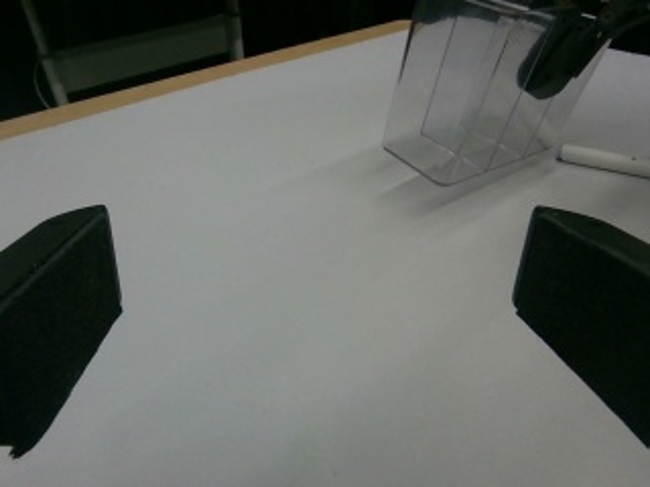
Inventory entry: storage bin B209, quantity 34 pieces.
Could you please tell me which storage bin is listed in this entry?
The storage bin listed is B209.
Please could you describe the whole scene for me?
Two dark gripper fingers reach in from the left and right over a pale tabletop. Near the top right there is a clear plastic container with a dark gripper-like part by it, and a thin white cylindrical item lies to its right. The background beyond the table is dark, with some pale frame-like bars at the upper left.
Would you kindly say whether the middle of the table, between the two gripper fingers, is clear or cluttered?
Clear and empty
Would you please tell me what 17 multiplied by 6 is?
17 multiplied by 6 is 102.
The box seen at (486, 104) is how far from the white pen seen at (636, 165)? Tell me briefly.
Just about 14.9 centimetres.
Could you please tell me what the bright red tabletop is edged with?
The tabletop is actually white or pale grey rather than red, and its edge is a tan, wood-like colour.
